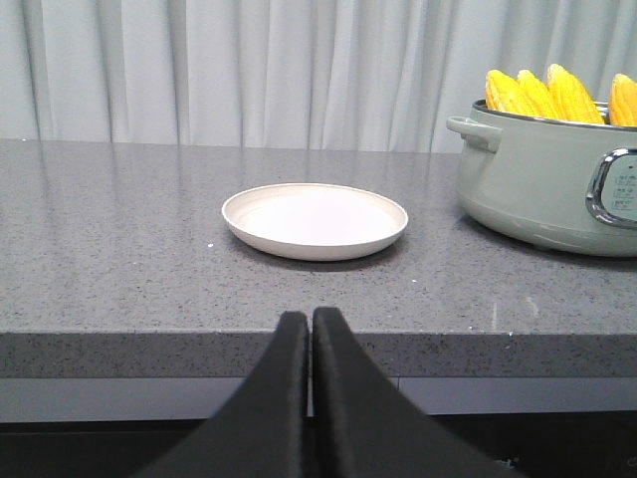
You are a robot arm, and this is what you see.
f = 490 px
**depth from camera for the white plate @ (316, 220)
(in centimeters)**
55.2

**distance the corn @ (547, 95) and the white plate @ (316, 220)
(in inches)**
12.5

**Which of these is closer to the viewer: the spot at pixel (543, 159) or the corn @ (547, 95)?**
spot at pixel (543, 159)

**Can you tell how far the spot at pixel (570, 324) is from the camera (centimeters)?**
38.2

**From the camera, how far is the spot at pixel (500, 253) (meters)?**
0.505

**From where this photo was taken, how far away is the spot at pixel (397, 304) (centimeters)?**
39.9

